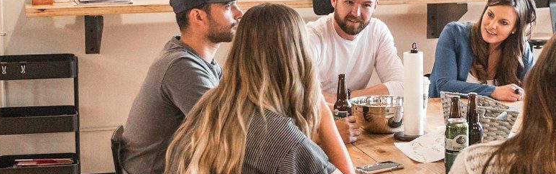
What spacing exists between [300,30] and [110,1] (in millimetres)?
2635

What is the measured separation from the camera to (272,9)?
7.88 feet

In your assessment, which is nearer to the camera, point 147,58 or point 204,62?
point 204,62

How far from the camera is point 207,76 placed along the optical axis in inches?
110

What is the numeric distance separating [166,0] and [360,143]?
2.22m

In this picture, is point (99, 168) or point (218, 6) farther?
point (99, 168)

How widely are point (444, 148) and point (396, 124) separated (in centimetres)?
44

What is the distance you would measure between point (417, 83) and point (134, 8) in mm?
2154

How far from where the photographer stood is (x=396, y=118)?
320 centimetres

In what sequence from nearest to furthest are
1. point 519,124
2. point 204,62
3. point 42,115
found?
point 519,124, point 204,62, point 42,115

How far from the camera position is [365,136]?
3176 millimetres

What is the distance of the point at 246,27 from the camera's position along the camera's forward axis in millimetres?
2396

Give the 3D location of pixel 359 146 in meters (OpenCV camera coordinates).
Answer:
(0.23, 0.17, 3.03)

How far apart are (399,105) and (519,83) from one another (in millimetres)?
725

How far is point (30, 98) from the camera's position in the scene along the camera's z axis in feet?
17.0

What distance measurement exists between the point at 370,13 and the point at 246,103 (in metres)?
1.77

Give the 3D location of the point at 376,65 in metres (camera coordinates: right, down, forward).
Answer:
(0.38, -0.08, 4.17)

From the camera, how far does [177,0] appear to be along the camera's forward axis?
3.02 metres

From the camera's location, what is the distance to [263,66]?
2366 millimetres

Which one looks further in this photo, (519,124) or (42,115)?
(42,115)

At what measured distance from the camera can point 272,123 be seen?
91.6 inches

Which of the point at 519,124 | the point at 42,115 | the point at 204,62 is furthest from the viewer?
the point at 42,115

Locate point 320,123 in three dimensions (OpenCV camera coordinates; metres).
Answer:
(0.10, 0.08, 2.47)
